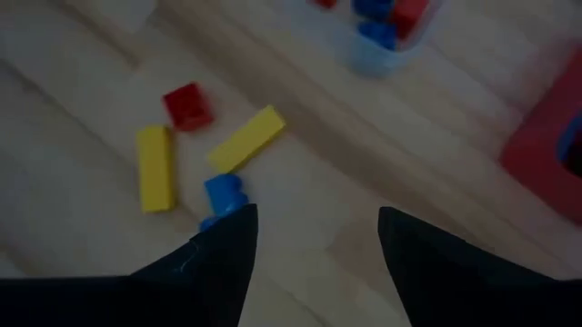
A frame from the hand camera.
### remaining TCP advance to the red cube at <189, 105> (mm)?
155mm

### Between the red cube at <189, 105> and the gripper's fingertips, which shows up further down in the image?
the gripper's fingertips

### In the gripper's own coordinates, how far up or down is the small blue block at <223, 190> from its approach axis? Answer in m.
0.045m down

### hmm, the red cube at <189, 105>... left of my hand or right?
left

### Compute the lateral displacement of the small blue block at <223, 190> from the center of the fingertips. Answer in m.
0.067m left

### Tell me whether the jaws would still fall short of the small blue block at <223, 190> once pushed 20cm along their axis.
no

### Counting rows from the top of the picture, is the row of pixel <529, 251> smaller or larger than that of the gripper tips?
larger

